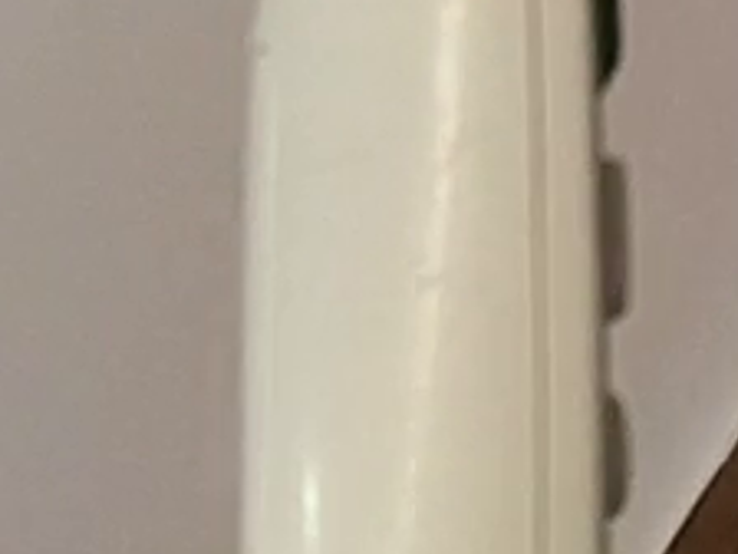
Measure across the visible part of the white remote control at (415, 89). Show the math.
Actual size ≈ 1.8 cm
Endpoints: (255, 89), (594, 89)
Size in the image = 594 - 255 = 339 px
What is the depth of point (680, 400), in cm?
60.5
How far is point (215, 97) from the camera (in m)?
0.596
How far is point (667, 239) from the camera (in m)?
0.608
